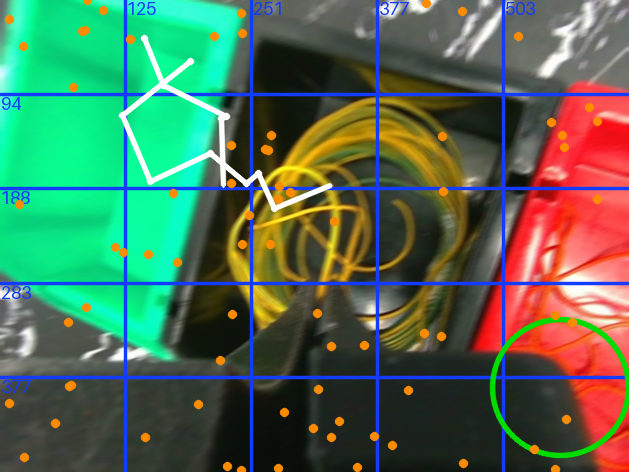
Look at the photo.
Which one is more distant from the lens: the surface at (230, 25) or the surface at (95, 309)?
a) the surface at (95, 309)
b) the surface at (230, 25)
a
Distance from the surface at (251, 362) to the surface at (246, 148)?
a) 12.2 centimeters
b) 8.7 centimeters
a
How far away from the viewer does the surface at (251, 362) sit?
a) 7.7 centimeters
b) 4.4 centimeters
a
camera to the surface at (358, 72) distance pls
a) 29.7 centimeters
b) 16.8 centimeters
b
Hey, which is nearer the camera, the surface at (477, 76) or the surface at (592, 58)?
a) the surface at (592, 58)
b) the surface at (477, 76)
b
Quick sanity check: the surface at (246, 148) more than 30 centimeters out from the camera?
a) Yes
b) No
b
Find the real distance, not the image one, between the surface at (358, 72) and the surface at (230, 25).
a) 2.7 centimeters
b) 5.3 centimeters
b
